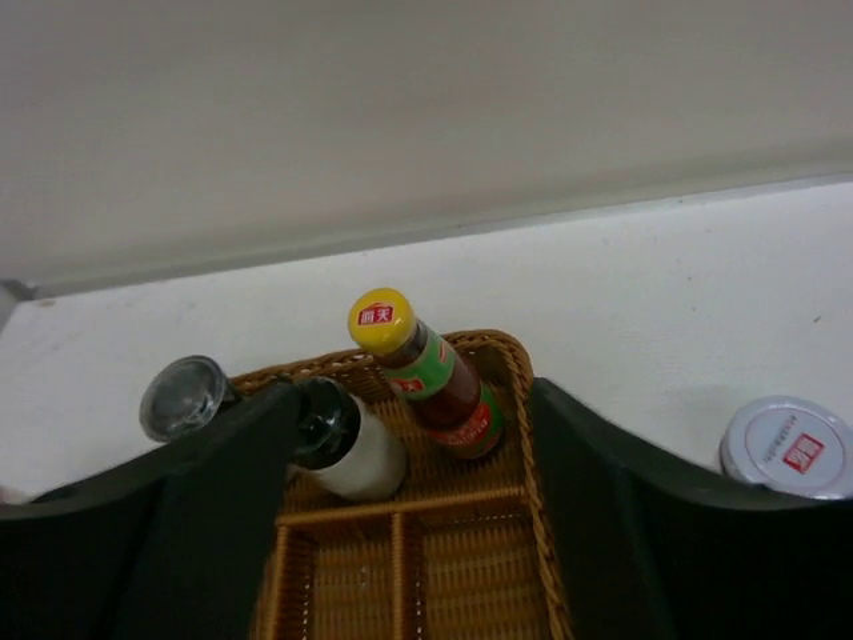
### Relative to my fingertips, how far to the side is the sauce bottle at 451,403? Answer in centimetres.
Right: 1.9 cm

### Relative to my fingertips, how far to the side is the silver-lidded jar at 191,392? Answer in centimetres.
Left: 15.0 cm

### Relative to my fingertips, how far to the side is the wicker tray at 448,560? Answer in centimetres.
Right: 1.9 cm

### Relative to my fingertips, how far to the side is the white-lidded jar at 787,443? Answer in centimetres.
Right: 19.3 cm

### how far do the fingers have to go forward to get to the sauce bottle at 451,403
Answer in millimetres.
About 84 mm

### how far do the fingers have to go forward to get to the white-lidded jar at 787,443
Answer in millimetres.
About 45 mm

